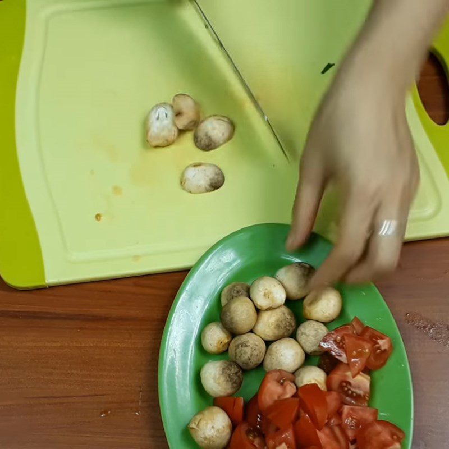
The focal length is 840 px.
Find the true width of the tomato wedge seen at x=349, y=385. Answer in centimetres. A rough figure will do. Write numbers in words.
three centimetres
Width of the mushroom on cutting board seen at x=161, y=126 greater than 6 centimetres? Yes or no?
no
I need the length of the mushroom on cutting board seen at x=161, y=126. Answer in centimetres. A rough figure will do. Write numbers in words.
three centimetres
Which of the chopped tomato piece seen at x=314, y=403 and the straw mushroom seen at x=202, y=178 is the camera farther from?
the straw mushroom
